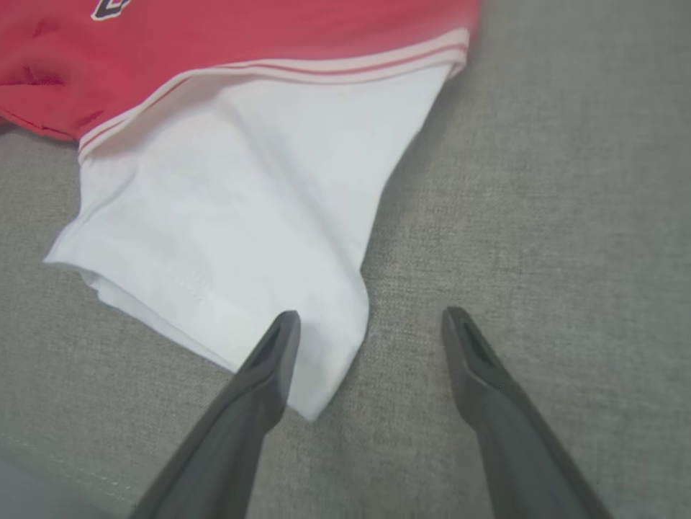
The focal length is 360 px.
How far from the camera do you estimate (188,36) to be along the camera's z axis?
0.157 m

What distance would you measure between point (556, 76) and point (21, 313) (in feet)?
0.732

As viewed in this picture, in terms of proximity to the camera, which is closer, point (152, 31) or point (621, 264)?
point (621, 264)

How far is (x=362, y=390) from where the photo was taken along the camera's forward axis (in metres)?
0.102

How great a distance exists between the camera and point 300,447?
0.337 ft

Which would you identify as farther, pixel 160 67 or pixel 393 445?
pixel 160 67

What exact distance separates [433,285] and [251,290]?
57 mm

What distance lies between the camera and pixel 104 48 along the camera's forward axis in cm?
17.8

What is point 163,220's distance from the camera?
0.128 m

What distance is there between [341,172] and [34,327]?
140mm

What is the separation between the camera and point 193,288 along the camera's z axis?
0.393ft

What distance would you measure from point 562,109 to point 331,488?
131 millimetres

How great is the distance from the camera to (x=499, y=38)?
122 millimetres

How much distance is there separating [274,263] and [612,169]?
10.4cm

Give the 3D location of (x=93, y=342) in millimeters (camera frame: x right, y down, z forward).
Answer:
(-93, 30, 135)

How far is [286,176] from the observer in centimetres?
11.6

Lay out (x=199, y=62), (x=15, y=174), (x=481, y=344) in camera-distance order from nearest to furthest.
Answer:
(x=481, y=344)
(x=199, y=62)
(x=15, y=174)

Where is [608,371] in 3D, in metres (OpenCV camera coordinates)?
(0.066, 0.028, 0.085)

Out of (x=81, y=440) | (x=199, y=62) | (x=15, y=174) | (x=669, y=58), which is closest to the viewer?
(x=669, y=58)

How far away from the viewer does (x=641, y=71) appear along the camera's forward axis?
0.103 meters

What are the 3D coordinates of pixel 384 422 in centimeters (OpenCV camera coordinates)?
(1.1, 4.5, 9.8)

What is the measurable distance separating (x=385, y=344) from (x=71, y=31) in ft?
0.774

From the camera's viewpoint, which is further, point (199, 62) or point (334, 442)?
point (199, 62)
